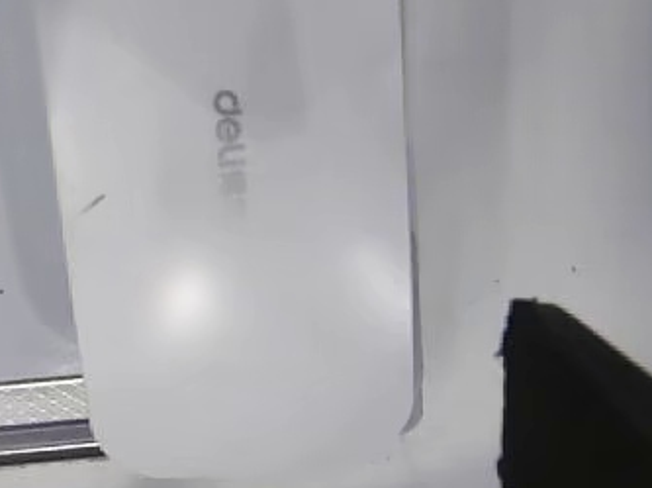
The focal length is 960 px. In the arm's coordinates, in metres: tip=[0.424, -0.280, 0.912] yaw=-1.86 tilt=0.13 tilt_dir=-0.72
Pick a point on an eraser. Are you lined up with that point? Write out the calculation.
Eraser: at (218, 104)
Spot straight below the gripper: (206, 216)
Gap right in the image ≈ 0.002 m
Gap up in the image ≈ 0.020 m
Image right, in the arm's axes = (cos(yaw), sin(yaw)) = (cos(-1.86), sin(-1.86)) = (-0.285, -0.958)
Image up, in the arm's axes = (-sin(yaw), cos(yaw)) = (0.958, -0.285)
Move = gap right * image right + gap up * image up = 0.002 * (-0.285, -0.958) + 0.020 * (0.958, -0.285) = (0.019, -0.008) m
Target = tip + move = (0.424, -0.280) + (0.019, -0.008) = (0.443, -0.288) m
Distance to move = sqrt(0.019^2 + (-0.008)^2) = 0.021 m
Lined up (within 0.02 m)? 0.021 >= 0.02, so no
